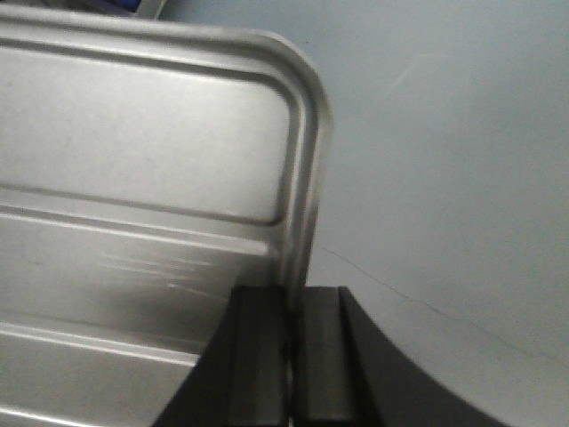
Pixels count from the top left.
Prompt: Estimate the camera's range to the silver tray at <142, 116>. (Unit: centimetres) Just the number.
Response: 11.2

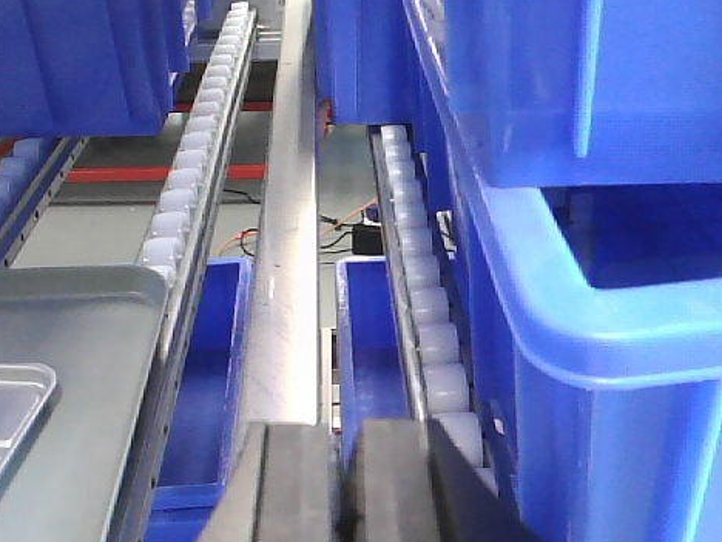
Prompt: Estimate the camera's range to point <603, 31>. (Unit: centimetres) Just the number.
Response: 20.5

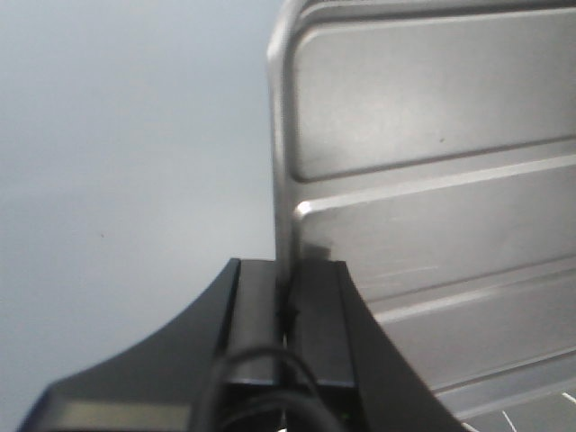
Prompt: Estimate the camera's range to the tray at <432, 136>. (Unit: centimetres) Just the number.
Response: 13.6

